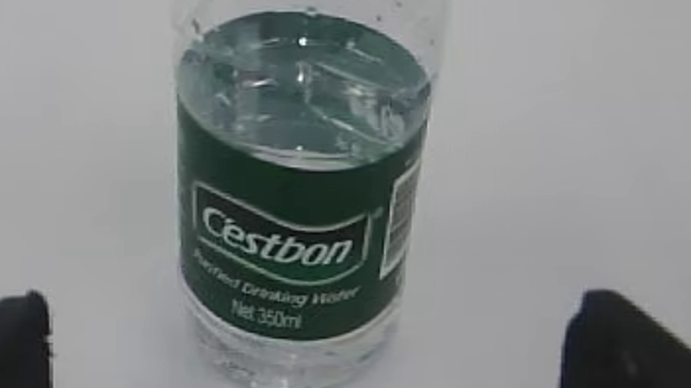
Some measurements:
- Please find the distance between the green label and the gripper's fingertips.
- 8.9 cm from the fingertips.
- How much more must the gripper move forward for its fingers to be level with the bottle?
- 7.8 cm from the fingertips.
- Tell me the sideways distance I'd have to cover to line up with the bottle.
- For the bottle: 0.3 cm left.
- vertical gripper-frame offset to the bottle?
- 0.4 cm up relative to the gripper axis.
